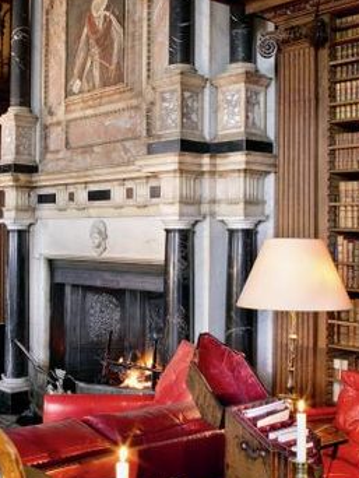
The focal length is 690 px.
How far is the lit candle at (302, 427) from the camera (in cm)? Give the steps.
Edge pixels: (302, 398), (301, 463)
Actual span ≈ 16.9 cm
Apparent span = √((302 − 301)² + (463 − 398)²) = 65 px
Depth = focal length × actual span / apparent span = 690 × 16.9 / 65 = 179.4 cm
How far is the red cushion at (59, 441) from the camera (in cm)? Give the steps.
Edge pixels: (18, 454), (110, 441)
Actual span ≈ 27.8 cm
Apparent span = √((110 − 18)² + (454 − 441)²) = 93 px
Depth = focal length × actual span / apparent span = 690 × 27.8 / 93 = 206.3 cm
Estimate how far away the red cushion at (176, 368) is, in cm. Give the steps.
Edge pixels: (183, 340), (176, 404)
Actual span ≈ 33.7 cm
Apparent span = √((183 − 176)² + (404 − 340)²) = 64 px
Depth = focal length × actual span / apparent span = 690 × 33.7 / 64 = 363.3 cm
